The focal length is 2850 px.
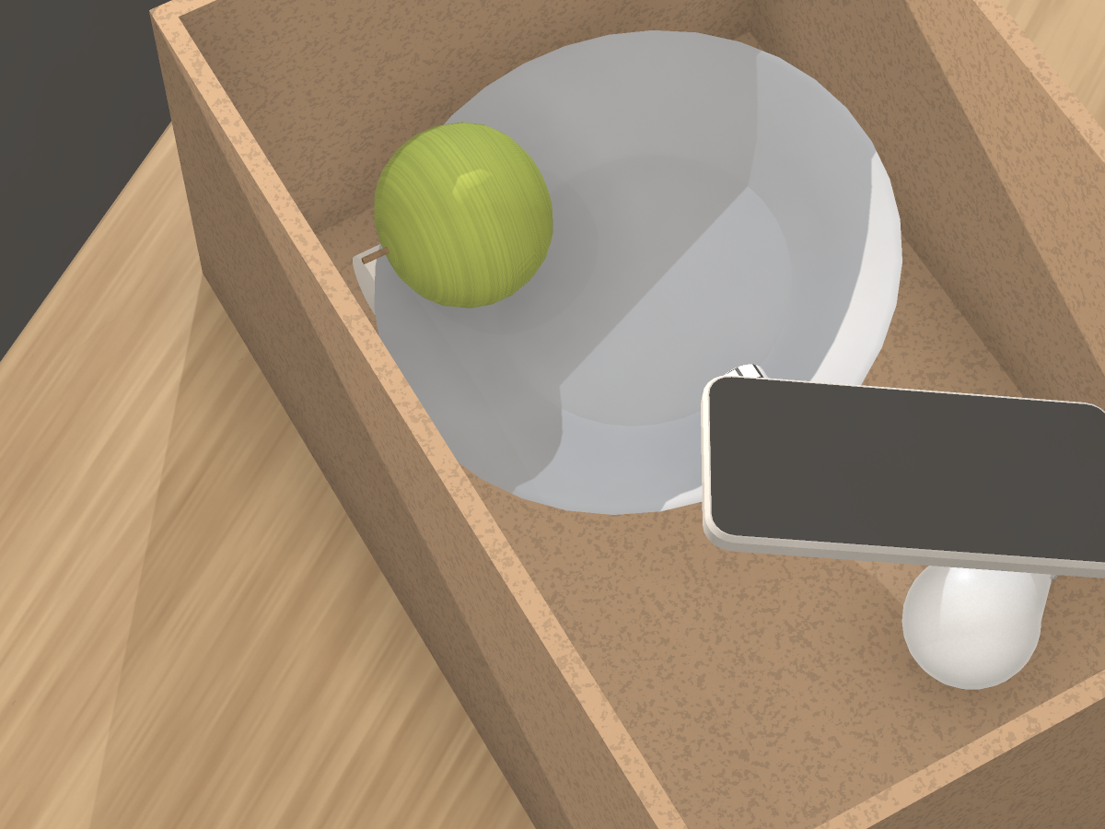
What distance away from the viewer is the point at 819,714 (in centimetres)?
104.2

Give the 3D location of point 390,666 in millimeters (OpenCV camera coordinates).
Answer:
(-60, 93, 1055)

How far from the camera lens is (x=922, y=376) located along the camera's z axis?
111.3 cm

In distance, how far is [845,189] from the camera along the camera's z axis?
40.83 inches

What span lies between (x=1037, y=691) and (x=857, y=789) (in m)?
0.078

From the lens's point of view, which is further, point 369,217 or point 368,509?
point 369,217

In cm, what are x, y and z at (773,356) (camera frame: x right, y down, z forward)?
(8.0, -2.1, 103.0)

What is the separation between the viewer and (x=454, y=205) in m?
1.000

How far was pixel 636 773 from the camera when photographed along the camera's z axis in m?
0.851

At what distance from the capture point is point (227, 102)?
97.4 cm

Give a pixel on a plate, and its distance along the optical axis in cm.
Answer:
(655,267), 105.5 cm

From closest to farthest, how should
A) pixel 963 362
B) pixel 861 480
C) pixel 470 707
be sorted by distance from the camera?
pixel 861 480 < pixel 470 707 < pixel 963 362

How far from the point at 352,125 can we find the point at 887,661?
0.951 feet

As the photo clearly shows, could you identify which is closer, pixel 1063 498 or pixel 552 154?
pixel 1063 498

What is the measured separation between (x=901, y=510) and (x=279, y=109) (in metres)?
0.289

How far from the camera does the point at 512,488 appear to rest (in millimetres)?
1009

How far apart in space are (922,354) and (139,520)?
311mm

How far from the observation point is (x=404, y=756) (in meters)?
1.037
